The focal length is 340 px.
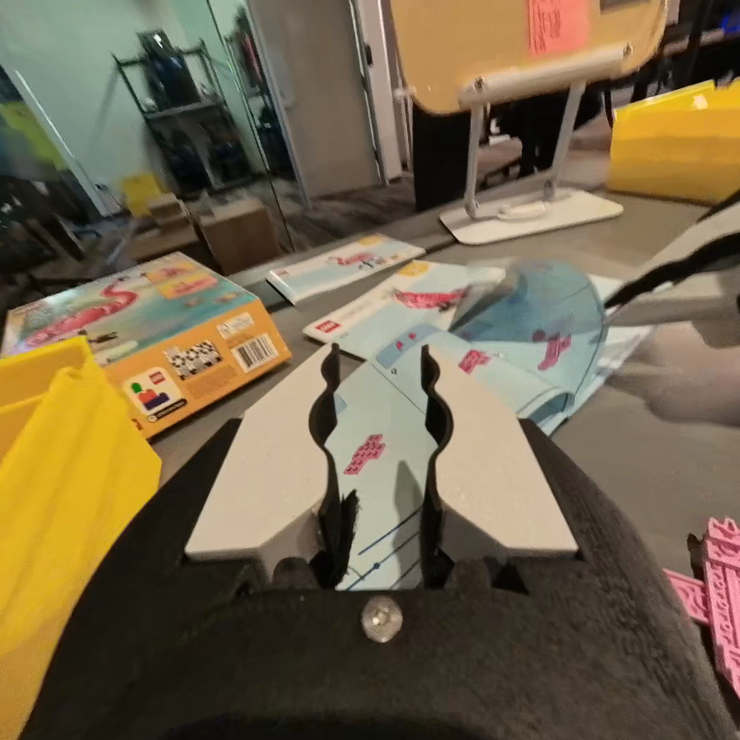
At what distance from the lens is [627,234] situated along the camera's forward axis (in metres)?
0.405

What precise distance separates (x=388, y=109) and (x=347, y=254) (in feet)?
13.298

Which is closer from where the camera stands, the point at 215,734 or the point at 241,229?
the point at 215,734

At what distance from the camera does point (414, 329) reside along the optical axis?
0.273 meters

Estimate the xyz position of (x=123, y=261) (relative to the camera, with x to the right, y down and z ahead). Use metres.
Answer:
(-2.370, -1.039, 3.508)

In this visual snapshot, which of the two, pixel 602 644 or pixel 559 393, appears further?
pixel 559 393

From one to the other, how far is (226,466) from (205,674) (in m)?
0.041

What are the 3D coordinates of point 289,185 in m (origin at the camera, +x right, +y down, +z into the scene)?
(-1.126, -2.640, 5.118)

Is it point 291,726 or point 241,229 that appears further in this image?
point 241,229

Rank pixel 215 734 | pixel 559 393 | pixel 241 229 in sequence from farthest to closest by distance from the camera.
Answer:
pixel 241 229 → pixel 559 393 → pixel 215 734

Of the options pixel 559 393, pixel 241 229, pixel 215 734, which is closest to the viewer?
pixel 215 734

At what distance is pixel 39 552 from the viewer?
13.0 centimetres

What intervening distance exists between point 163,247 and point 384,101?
2.726m

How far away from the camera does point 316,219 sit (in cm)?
348.5

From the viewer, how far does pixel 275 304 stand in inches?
17.16

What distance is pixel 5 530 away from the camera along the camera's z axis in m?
0.120

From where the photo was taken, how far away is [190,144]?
201.23 inches

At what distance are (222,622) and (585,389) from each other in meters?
0.251

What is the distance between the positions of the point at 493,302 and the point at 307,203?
3.992m

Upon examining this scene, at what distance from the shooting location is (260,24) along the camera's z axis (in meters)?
3.215

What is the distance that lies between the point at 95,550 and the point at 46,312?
32.9 cm

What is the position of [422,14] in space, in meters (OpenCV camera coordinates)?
(0.058, -0.372, 0.375)

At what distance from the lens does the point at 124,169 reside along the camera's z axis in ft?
16.637
